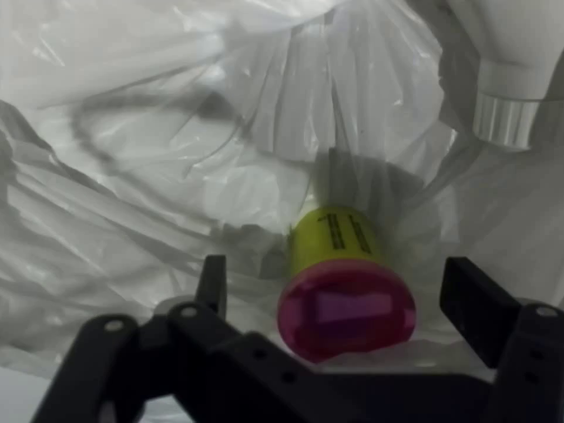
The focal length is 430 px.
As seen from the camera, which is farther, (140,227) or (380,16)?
(140,227)

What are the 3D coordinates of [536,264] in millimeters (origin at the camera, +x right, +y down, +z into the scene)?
(108, 23, 191)

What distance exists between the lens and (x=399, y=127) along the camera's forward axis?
0.17 metres

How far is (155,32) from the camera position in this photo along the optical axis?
0.15 m

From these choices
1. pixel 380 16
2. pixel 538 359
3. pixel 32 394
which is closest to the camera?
pixel 538 359

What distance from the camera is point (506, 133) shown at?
0.15 meters

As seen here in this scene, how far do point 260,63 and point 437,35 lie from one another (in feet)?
0.21

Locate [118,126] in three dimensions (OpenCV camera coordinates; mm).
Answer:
(-67, -35, 172)

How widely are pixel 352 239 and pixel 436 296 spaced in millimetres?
66

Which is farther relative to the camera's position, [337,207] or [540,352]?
[337,207]

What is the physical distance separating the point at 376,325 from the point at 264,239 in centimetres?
6.5

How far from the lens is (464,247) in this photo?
19.8 centimetres

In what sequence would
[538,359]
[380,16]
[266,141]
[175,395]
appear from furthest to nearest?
[266,141]
[380,16]
[175,395]
[538,359]

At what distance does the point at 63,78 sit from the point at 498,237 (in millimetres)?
190

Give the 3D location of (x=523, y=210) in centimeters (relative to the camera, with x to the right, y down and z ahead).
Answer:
(9.9, -0.1, 18.4)

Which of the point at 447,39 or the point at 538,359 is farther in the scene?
the point at 447,39

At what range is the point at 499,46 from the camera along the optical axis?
13.5 cm

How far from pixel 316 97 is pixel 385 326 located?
9.0 centimetres

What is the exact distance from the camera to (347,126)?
6.88 inches

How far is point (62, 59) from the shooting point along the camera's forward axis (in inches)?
6.17

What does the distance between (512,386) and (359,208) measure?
113mm

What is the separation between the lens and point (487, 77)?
14.7 cm

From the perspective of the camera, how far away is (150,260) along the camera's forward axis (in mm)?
203
